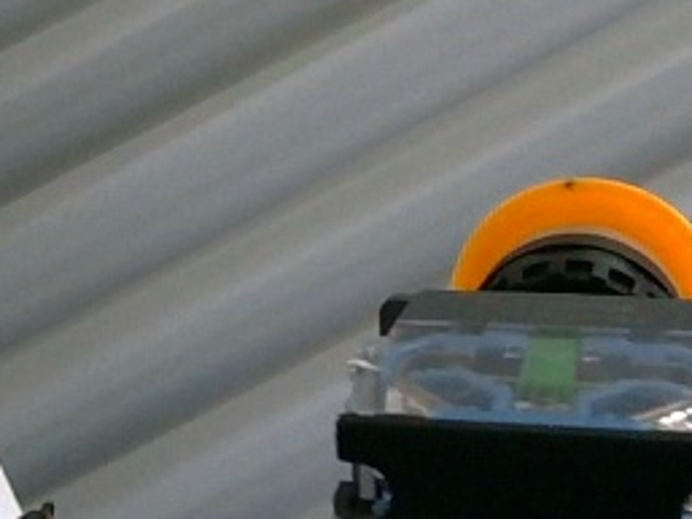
From this vantage point, how far off is the spot at pixel (537, 194)? Answer in cm. Reply in plain English.
I'd say 18.8 cm.

What's the distance to the spot at pixel (232, 480) from the camera position? Answer in cm. Reply in plain English.
Approximately 93.8 cm.

Less than 200 cm between the lens and the spot at pixel (329, 272)? Answer yes or no.
Yes

How far are the spot at pixel (87, 297) and the spot at pixel (432, 146) from each other? Answer in cm. Reply in plain English.
Around 33.2 cm, point to point.

Checking: how far is the spot at pixel (257, 79) from my camera right now? Answer in cm. Reply in plain English.
Depth: 97.7 cm.

Compute the depth of the spot at pixel (87, 297) in camera coordinates. Answer in cm. Reply in plain English.
Somewhere near 95.8 cm.

Between the spot at pixel (432, 146) and the spot at pixel (405, 453), which is nearer the lens? Reply in plain English.
The spot at pixel (405, 453), it seems.

